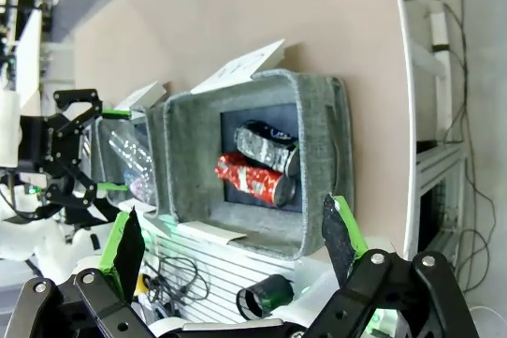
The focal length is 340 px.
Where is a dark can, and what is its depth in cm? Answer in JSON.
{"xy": [267, 144], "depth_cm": 44.8}
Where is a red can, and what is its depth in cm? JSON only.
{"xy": [267, 185], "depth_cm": 44.9}
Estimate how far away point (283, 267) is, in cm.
56.5
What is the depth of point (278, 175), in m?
0.443
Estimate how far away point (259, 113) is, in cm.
50.1
